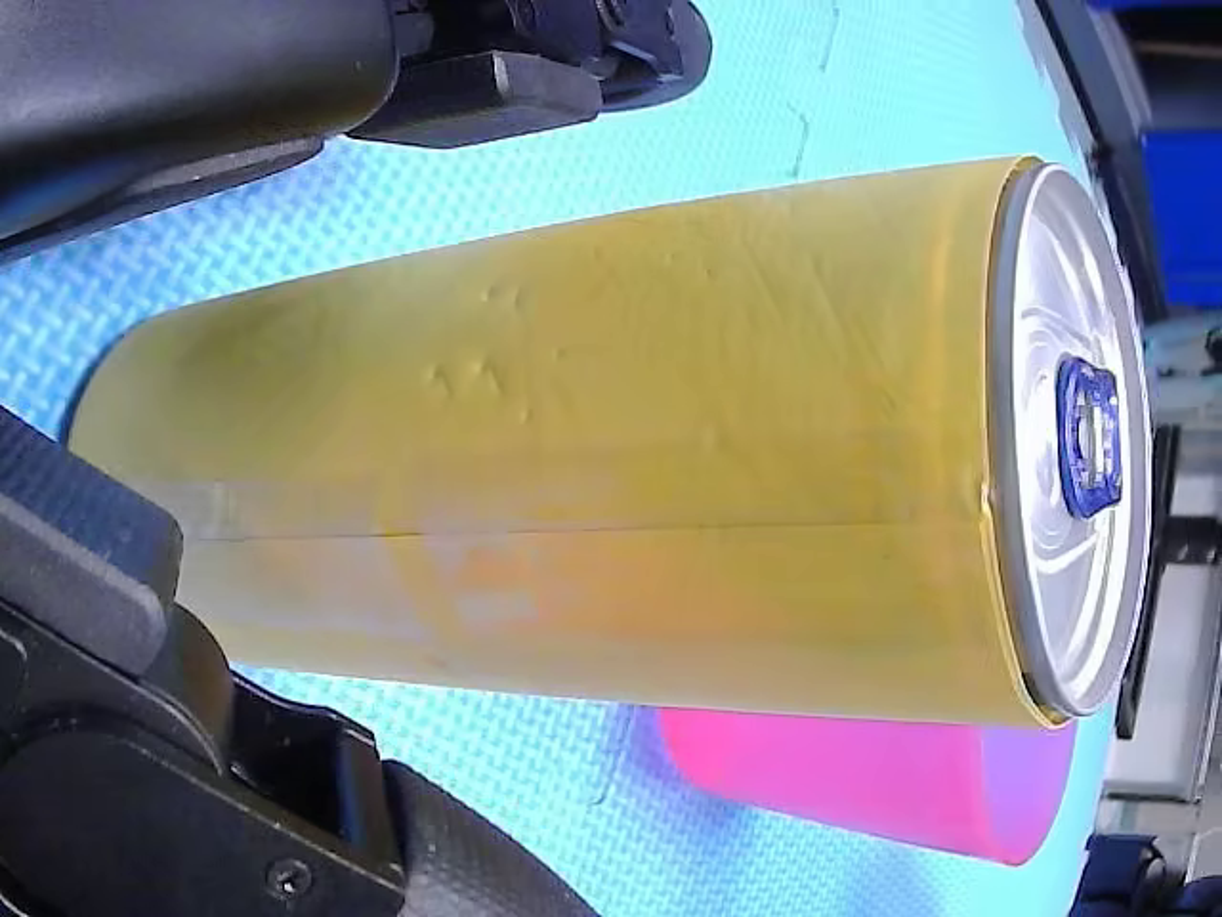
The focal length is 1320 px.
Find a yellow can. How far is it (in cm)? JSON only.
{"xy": [770, 449], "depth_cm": 9.9}
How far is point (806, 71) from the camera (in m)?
0.34
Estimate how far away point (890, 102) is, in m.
0.39
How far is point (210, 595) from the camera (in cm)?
14.8
